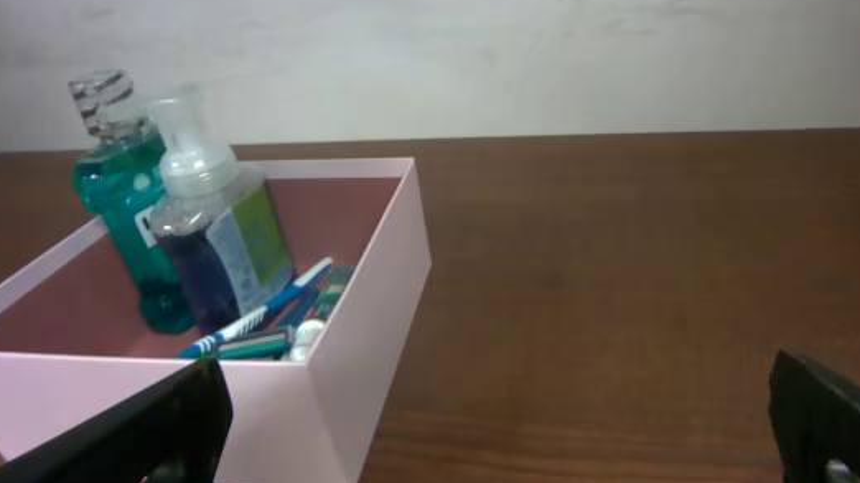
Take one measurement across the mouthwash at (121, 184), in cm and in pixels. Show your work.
Physical size: about 16.3 cm
Opposite edges: (104, 71), (143, 318)
Apparent size = sqrt((143 - 104)^2 + (318 - 71)^2) = 250 px
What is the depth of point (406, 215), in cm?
35.3
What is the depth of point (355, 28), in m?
0.599
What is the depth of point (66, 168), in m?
0.656
